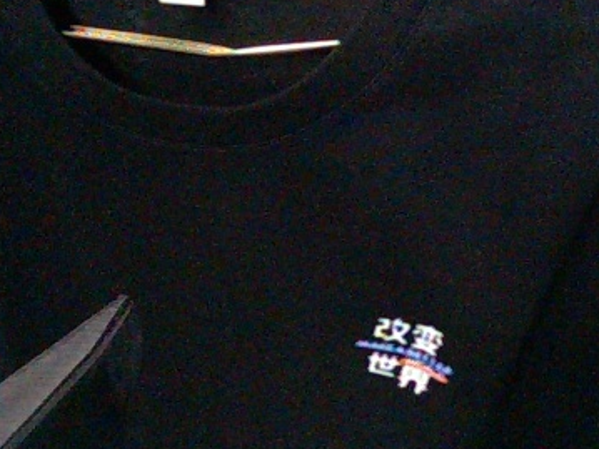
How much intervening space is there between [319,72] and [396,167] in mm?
54

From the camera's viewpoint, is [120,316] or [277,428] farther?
[277,428]

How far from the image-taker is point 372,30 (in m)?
0.234

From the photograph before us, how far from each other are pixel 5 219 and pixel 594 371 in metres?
0.295

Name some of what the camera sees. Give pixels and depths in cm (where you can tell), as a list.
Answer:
- coat hanger [199,42]
- black T-shirt [309,292]: 31.8 cm

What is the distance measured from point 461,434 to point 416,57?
0.211 metres

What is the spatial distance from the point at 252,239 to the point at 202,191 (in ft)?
0.102

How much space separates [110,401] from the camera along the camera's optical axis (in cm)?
9.4

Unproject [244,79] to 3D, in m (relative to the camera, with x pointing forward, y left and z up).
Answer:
(0.273, 0.022, 0.060)

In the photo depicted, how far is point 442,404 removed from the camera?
0.345 meters

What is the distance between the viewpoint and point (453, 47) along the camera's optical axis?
239 mm

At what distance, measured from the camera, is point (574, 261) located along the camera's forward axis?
0.975ft

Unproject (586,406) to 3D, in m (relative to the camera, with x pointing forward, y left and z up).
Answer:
(0.338, -0.149, -0.094)

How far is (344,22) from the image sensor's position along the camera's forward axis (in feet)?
0.845

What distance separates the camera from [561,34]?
0.238 m

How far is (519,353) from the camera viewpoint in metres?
0.331

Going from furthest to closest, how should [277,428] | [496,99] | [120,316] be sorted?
[277,428]
[496,99]
[120,316]
